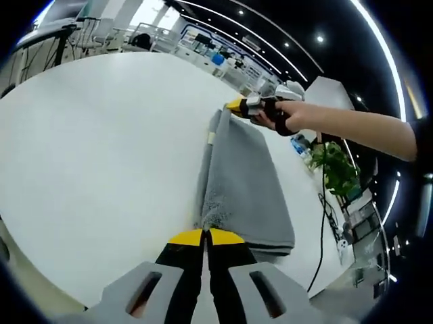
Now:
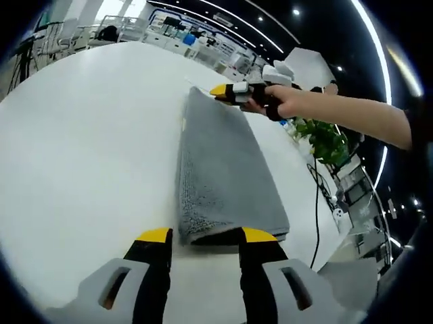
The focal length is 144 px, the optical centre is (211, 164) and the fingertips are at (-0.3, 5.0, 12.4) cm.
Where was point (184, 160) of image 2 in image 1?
[208, 169]
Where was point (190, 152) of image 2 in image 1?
[214, 161]
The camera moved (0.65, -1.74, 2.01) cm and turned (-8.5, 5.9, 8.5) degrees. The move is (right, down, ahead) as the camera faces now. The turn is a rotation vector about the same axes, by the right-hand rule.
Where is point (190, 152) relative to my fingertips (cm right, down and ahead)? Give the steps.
Same point in image 1: (214, 161)
Lens distortion: small
With the camera's turn undone = (214, 161) rotated by (8.5, -5.9, -8.5) degrees = (197, 140)
Shift in y = 140 − 152 = -12 px
Pixels from centre = 140 − 164 = -24 px
Depth = (focal length × move down − pixels from centre × move ahead) ÷ shift = (144 × (-1.74) − (-24) × 2.01) ÷ (-12) = (-250.56 − (-48.24)) ÷ (-12) = -202.32 ÷ (-12) = 16.9 cm
Right of the camera = (x − centre x) × depth ÷ focal length = (190 − 211) × 16.9 ÷ 144 = -2.5 cm
Down from the camera = (y − centre y) × depth ÷ focal length = (152 − 164) × 16.9 ÷ 144 = -1.4 cm
Offset = (right, down, depth) − fingertips = (-2.5, -1.4, 16.9) − (-0.3, 5.0, 12.4) = (-2.2, -6.4, 4.5) cm
Between the fingers? no
